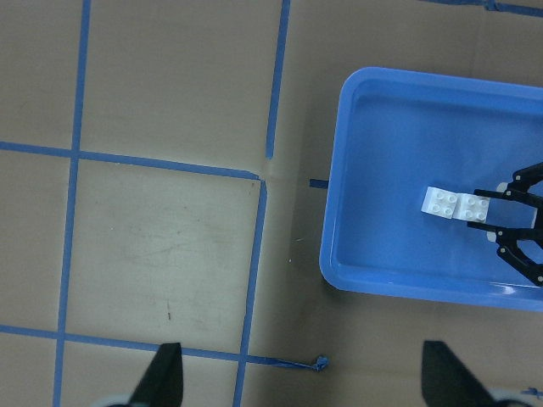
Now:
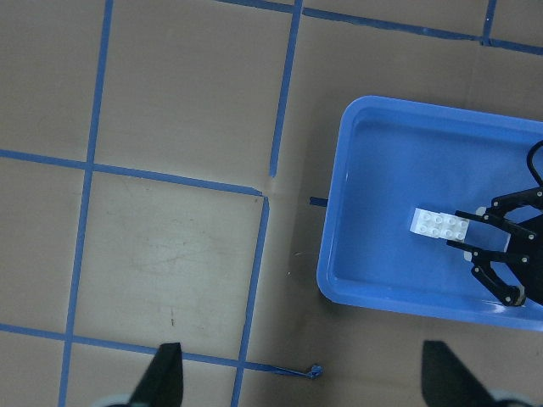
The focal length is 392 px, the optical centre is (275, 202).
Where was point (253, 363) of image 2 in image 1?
[255, 356]
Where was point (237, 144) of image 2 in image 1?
[231, 125]
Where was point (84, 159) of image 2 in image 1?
[69, 147]
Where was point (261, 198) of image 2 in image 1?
[258, 182]
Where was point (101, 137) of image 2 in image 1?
[86, 123]
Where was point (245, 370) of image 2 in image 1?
[247, 364]
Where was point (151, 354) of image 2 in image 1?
[148, 351]
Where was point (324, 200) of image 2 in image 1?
[325, 182]
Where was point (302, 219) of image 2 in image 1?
[302, 202]
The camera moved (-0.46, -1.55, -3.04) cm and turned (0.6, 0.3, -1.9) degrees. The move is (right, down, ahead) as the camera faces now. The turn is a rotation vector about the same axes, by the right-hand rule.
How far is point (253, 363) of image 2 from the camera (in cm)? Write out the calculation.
In image 1: (255, 356)
Lens distortion: small
With the camera's turn undone = (255, 356) rotated by (-0.6, -0.3, 1.9) degrees = (248, 360)
Shift in x = 248 - 253 = -5 px, too small to triangulate
Depth: about 54.2 cm
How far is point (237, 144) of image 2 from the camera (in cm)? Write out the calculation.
In image 1: (231, 125)
Lens distortion: small
With the camera's turn undone = (231, 125) rotated by (-0.6, -0.3, 1.9) degrees = (232, 128)
Shift in y = 128 - 144 = -16 px
Pixels from centre = 128 - 202 = -74 px
Depth = (focal length * move down - pixels from centre * move ahead) / shift = (392 * (-1.55) - (-74) * (-3.04)) / (-16) = (-607.6 - 224.96) / (-16) = -832.56 / (-16) = 52.0 cm
